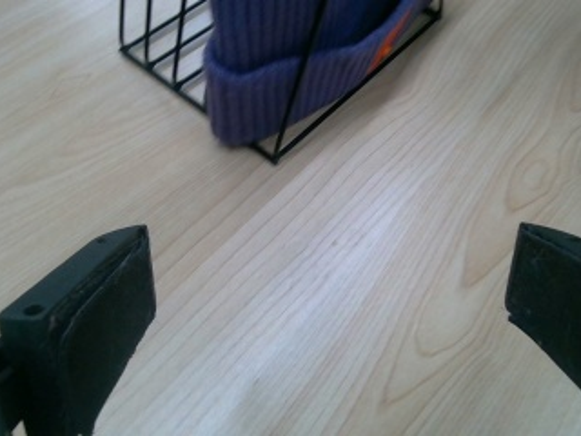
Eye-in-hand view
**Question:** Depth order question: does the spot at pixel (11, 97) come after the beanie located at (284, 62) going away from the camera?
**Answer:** Yes

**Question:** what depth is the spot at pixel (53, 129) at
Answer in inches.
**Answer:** Roughly 10.1 inches.

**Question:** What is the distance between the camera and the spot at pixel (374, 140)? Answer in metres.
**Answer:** Its depth is about 0.247 metres.

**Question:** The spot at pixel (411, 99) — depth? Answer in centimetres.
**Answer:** It's 26.5 centimetres away.

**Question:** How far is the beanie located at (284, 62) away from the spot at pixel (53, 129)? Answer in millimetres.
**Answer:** ~164 millimetres

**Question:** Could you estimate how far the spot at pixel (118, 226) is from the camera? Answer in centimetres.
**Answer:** 22.0 centimetres.

